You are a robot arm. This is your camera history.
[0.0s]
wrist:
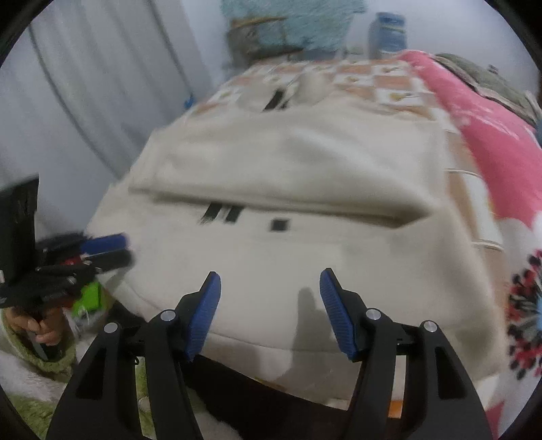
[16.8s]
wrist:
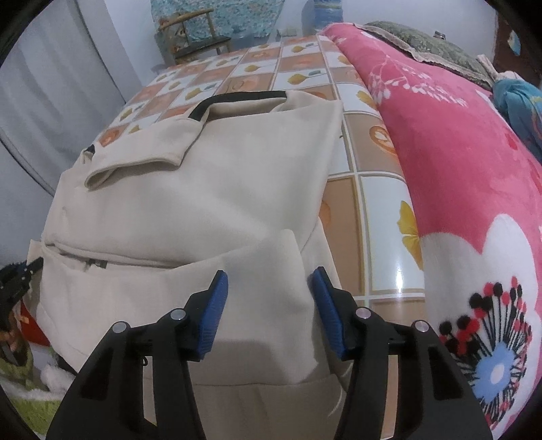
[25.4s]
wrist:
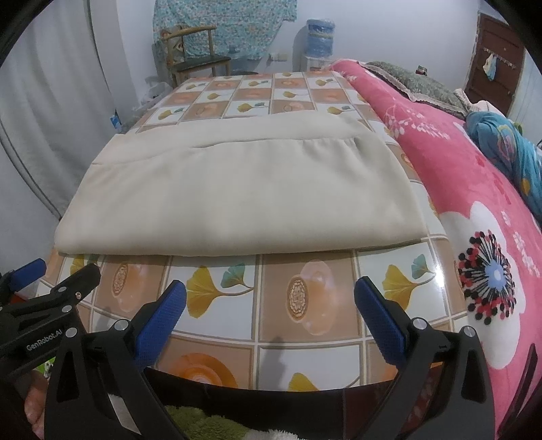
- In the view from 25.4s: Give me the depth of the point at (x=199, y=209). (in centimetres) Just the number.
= 19.5
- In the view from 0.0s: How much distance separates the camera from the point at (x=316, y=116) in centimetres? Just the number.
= 23.7
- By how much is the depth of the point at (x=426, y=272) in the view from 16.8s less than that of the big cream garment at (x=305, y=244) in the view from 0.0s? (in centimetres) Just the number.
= 5.4
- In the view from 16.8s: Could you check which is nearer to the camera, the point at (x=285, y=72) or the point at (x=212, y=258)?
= point at (x=212, y=258)
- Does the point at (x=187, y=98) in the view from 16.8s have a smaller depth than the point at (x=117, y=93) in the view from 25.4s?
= Yes
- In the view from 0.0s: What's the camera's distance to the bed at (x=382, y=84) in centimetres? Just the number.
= 34.0
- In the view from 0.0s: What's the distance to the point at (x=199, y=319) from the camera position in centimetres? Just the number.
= 8.1
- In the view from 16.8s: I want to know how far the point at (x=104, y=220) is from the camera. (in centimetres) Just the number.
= 18.2
